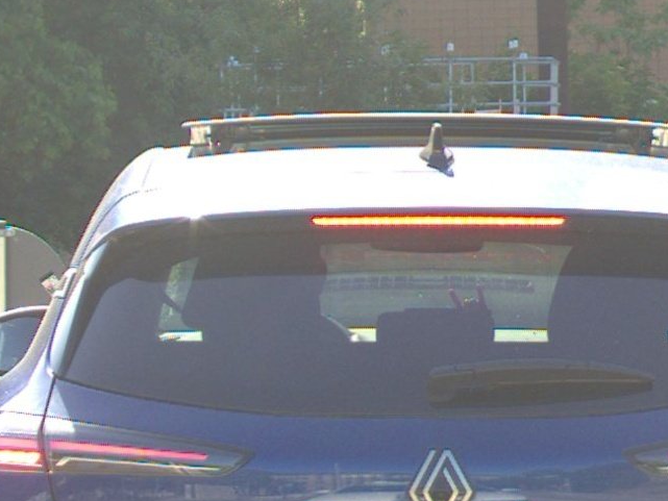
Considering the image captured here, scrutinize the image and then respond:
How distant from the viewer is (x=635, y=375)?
5385 millimetres

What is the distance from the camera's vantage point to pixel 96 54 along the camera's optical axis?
55.0m

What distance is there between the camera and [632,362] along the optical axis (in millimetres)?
5363

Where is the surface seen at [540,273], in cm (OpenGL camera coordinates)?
(32, -4, -560)

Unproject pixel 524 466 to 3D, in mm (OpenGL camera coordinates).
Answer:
(287, -322, -5362)

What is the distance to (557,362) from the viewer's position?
5445mm

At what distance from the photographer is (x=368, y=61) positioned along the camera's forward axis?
135ft

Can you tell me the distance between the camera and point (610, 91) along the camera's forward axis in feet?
209

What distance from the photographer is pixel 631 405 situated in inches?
214

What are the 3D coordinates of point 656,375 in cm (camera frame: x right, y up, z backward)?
(48, -18, -528)

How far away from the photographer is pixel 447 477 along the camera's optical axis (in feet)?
17.6

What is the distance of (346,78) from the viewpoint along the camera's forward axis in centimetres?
4110
